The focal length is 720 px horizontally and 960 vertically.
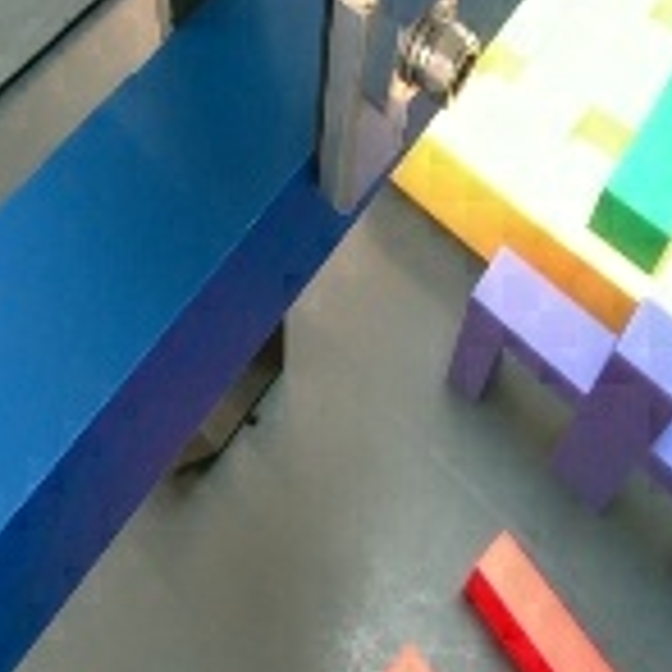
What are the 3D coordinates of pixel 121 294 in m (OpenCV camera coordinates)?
(-0.035, -0.005, 0.114)

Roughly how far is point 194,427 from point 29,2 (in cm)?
45.1

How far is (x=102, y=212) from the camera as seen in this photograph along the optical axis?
12.0 centimetres

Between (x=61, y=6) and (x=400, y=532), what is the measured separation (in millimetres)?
372

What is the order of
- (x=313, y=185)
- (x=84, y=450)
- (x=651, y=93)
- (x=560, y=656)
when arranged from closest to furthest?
(x=84, y=450), (x=313, y=185), (x=560, y=656), (x=651, y=93)

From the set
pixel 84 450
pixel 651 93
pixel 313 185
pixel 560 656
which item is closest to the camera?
pixel 84 450

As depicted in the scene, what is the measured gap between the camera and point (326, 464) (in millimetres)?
403

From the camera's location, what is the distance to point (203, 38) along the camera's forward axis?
5.41 inches

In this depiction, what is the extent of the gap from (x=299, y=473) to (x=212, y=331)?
280 millimetres

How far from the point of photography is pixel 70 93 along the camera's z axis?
49.0 centimetres

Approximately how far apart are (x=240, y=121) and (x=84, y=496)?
0.057m

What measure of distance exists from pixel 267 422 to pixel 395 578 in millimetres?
92

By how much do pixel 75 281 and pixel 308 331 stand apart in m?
0.319

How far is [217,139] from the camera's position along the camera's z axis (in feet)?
0.422

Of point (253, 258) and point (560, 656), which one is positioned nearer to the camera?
point (253, 258)

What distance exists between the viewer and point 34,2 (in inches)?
19.30

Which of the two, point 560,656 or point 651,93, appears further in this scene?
point 651,93

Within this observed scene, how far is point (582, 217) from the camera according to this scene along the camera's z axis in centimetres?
40.8

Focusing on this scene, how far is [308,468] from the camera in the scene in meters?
0.401

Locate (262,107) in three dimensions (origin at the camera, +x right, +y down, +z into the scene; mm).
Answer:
(-14, -33, 133)

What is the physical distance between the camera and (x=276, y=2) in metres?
0.143

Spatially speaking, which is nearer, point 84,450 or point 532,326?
point 84,450

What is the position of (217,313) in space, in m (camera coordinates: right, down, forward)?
(-0.021, -0.003, 0.124)
